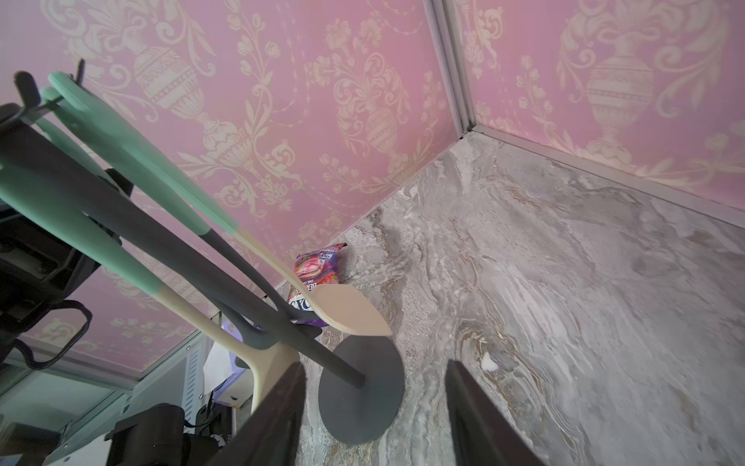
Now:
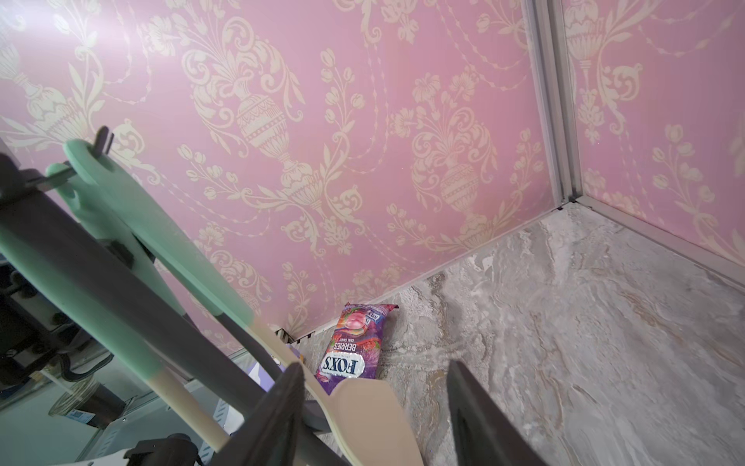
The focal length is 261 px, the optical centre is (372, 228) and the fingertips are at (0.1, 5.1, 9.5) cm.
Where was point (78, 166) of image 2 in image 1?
[68, 93]
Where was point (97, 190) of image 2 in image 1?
[90, 116]
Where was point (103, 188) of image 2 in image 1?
[96, 113]
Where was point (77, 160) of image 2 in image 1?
[65, 89]
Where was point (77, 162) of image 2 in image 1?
[65, 90]
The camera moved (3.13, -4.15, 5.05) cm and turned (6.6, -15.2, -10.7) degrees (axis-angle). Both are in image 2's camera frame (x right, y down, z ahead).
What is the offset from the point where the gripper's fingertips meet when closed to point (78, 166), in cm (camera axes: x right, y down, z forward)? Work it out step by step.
Same point in image 1: (68, 93)
Lens distortion: small
Corrected for the turn = (68, 93) rotated by (-6.6, 15.2, 10.7) degrees = (223, 117)
Disparity in x = 223 - 78 = 145 px
Pixels from centre = 223 - 372 = -149 px
Depth = (focal length × move right - pixels from centre × move ahead) / disparity = (261 × 3.13 - (-149) × 5.05) / 145 = (816.93 - (-752.45)) / 145 = 1569.38 / 145 = 10.8 cm
Right of the camera ≈ -12.2 cm
Down from the camera ≈ -2.4 cm
From the fingertips = (right, down, depth) - fingertips = (-12.2, -2.4, 10.8) - (0.1, 5.1, 9.5) = (-12.3, -7.5, 1.3) cm
Would closing now pinch that exact spot? no
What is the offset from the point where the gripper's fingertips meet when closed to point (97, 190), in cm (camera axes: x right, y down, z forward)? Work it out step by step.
Same point in image 1: (90, 116)
Lens distortion: small
Corrected for the turn = (90, 116) rotated by (-6.6, 15.2, 10.7) degrees = (232, 134)
Disparity in x = 232 - 97 = 135 px
Pixels from centre = 232 - 372 = -140 px
Depth = (focal length × move right - pixels from centre × move ahead) / disparity = (261 × 3.13 - (-140) × 5.05) / 135 = (816.93 - (-707)) / 135 = 1523.93 / 135 = 11.3 cm
Right of the camera ≈ -12.0 cm
Down from the camera ≈ -1.5 cm
From the fingertips = (right, down, depth) - fingertips = (-12.0, -1.5, 11.3) - (0.1, 5.1, 9.5) = (-12.1, -6.6, 1.8) cm
Would closing now pinch that exact spot? no
